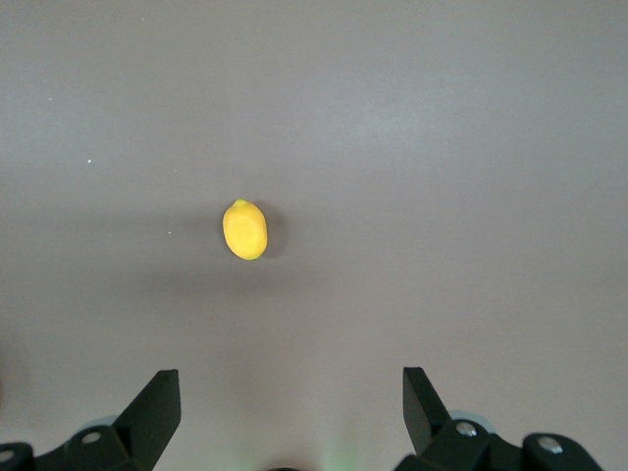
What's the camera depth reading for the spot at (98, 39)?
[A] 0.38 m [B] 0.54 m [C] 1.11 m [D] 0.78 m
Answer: [B]
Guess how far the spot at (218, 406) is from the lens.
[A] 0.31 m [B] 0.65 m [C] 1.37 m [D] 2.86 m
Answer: [B]
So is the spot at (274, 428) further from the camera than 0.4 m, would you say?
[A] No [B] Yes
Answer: [B]
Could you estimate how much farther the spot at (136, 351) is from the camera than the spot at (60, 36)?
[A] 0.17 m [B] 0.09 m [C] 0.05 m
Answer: [B]
